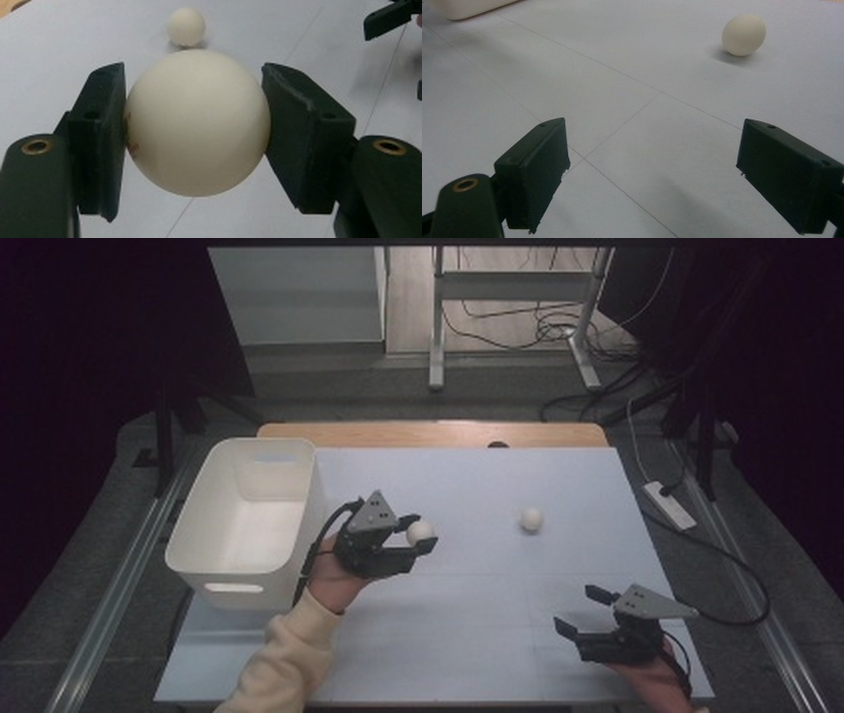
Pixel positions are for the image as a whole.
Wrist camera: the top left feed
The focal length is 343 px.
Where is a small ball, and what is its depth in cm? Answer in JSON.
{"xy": [186, 24], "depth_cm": 33.7}
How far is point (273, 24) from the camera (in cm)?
39.9
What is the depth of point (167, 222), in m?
0.24
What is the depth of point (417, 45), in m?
0.38
